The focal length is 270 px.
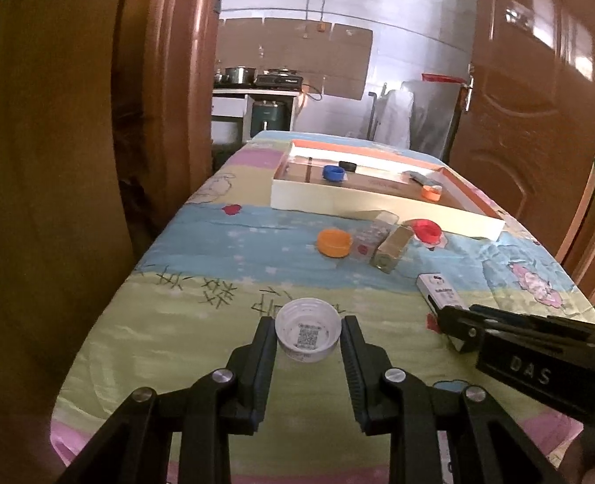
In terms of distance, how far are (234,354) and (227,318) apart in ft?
0.230

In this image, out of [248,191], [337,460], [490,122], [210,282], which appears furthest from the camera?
[490,122]

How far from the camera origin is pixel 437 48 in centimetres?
166.3

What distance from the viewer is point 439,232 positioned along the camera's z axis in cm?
26.7

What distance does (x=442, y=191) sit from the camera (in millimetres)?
413

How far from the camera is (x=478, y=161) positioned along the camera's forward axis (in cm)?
89.5

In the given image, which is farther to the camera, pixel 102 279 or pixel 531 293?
pixel 531 293

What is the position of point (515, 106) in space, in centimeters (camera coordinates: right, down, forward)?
(74.4, -48.5, 61.7)

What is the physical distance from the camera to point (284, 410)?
0.374 feet

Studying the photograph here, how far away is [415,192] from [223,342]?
1.137 feet

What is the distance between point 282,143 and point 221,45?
1.956 m

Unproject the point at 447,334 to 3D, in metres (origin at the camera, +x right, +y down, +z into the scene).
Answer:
(0.105, 0.065, 0.161)

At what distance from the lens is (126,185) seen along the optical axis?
0.196m

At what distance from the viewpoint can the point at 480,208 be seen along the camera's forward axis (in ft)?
1.091

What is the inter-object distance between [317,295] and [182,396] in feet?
0.418

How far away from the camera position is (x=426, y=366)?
0.140 meters

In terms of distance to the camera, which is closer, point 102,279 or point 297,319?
point 297,319

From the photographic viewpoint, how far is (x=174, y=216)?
0.260 m

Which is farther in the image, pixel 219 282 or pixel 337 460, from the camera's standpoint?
pixel 219 282

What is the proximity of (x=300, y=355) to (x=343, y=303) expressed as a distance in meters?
0.079

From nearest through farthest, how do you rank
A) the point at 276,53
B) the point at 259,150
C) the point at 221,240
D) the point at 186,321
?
the point at 186,321 → the point at 221,240 → the point at 259,150 → the point at 276,53

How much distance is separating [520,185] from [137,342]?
970 mm

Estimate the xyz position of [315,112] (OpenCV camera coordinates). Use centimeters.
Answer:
(13.4, -105.9, 203.2)
